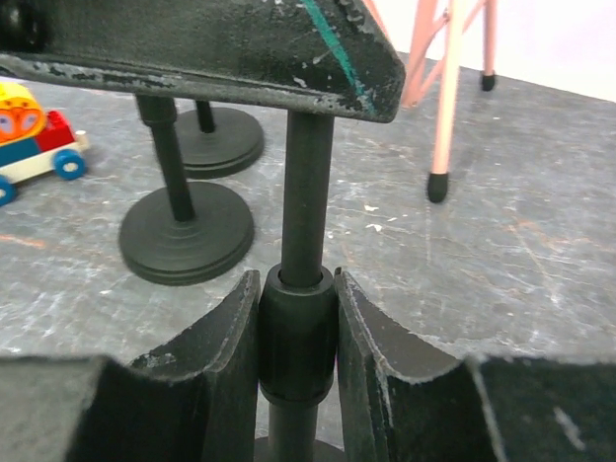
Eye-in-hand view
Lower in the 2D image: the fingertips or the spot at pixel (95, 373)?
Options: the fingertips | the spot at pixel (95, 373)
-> the spot at pixel (95, 373)
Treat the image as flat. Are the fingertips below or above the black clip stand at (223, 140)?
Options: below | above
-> below
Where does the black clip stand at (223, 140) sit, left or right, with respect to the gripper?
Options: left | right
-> left
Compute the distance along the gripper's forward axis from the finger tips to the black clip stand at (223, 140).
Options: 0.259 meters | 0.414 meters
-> 0.259 meters
